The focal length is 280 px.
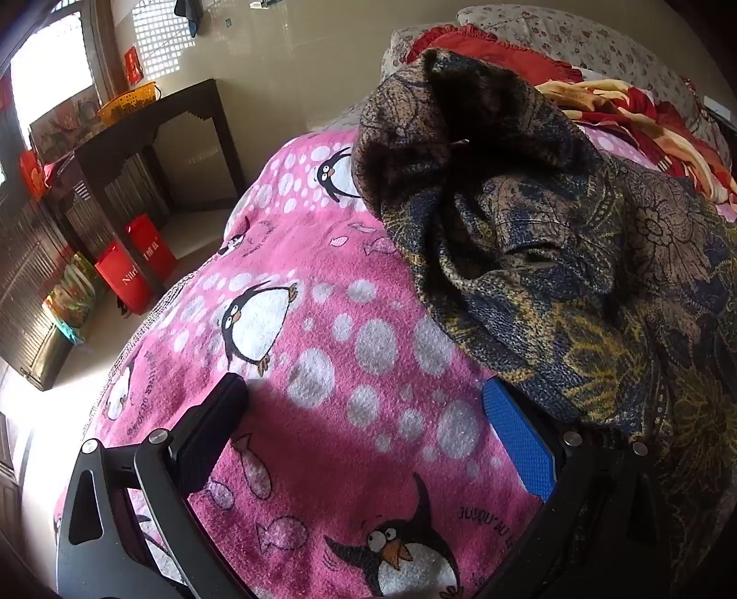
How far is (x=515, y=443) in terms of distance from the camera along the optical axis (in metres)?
0.075

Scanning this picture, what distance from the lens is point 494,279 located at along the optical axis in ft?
0.314

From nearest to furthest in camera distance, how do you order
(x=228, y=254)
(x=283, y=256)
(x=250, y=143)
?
(x=283, y=256)
(x=228, y=254)
(x=250, y=143)

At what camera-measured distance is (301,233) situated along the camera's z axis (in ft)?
0.603

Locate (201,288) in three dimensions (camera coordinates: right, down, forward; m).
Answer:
(-0.113, -0.009, 0.175)

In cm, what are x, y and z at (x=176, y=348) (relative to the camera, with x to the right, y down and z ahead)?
(-10.9, 2.7, 13.7)

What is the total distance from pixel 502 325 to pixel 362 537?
0.088m

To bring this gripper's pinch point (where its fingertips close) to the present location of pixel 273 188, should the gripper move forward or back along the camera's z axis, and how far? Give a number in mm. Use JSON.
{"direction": "forward", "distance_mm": 103}

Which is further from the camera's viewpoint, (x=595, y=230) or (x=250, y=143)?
(x=250, y=143)

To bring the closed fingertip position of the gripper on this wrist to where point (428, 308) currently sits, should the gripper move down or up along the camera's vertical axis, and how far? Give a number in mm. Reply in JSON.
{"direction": "up", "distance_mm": 32}

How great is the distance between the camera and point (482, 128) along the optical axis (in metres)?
0.108

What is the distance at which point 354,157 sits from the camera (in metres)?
0.130

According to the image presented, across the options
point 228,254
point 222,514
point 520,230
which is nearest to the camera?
point 222,514

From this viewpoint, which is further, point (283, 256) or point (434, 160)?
point (283, 256)

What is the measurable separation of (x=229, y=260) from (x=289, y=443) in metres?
0.144

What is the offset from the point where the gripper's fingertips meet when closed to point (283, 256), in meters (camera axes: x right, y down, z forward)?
(-0.048, -0.062, 0.034)

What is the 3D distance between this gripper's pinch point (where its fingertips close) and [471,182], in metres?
0.114

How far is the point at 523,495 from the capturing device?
73mm

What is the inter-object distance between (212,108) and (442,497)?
5.323ft

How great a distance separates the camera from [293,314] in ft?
0.395

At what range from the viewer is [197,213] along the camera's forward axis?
1.540 m

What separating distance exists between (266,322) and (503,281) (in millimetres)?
101

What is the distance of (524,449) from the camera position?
6.9cm

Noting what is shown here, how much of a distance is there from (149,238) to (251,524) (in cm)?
134.4

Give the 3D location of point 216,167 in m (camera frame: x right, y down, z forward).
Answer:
(-0.864, -0.785, 1.359)

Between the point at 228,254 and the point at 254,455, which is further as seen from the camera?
the point at 228,254
